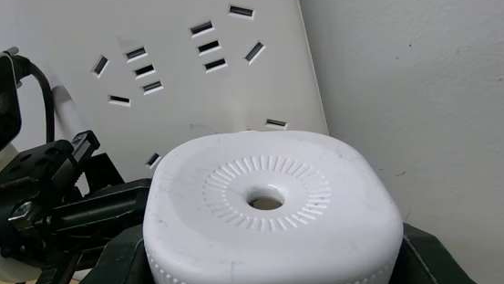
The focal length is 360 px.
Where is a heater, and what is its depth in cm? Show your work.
Pixel: (270, 247)
Edges: (150, 270), (393, 270)
Size in the image = 393 - 150 = 243 px
True size ≈ 4.9 cm
Depth = focal length × true size / size in the image = 360 × 4.9 / 243 = 7.3 cm
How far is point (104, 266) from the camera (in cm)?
7.3
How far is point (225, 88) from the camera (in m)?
0.132
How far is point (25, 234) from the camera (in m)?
0.145
